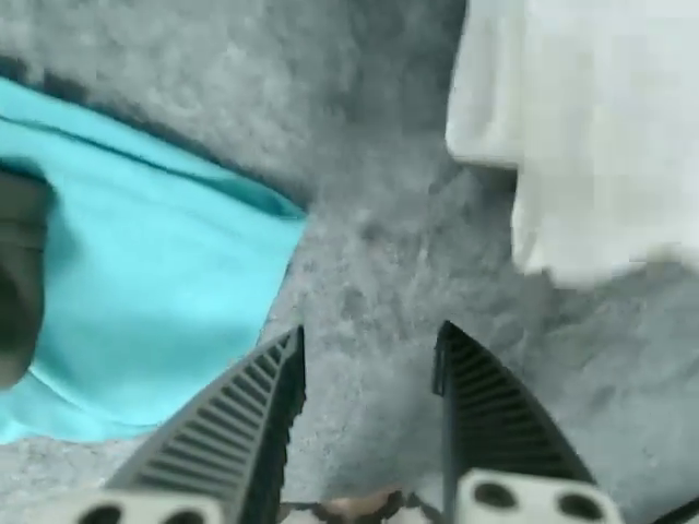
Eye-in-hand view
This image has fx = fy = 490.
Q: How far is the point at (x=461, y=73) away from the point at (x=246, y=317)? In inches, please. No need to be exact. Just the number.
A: 4
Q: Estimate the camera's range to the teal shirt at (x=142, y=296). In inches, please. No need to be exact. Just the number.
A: 6
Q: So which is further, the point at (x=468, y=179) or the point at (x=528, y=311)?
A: point at (x=528, y=311)
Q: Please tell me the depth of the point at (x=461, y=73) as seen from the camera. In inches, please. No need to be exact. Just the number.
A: 5
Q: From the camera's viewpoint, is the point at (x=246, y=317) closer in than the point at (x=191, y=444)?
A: No
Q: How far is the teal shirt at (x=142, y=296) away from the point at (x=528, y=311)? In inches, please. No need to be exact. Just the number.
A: 5
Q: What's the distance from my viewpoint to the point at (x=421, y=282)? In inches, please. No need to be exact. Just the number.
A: 7
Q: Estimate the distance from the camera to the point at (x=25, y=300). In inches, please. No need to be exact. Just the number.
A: 5
